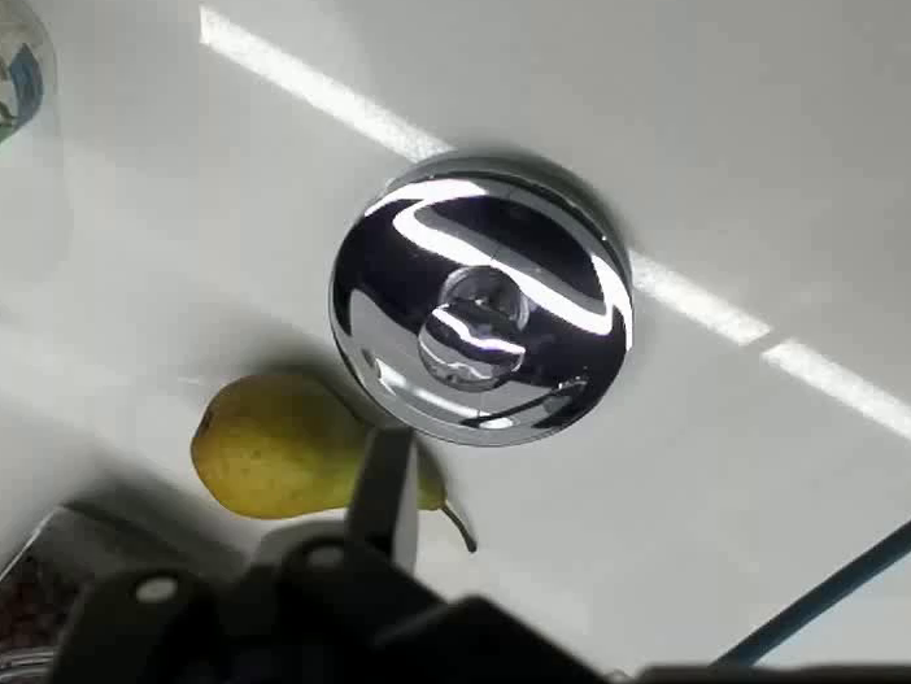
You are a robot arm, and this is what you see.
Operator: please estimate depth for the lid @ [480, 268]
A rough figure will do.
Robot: About 38 centimetres.
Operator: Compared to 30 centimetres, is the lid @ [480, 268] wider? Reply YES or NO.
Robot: NO.
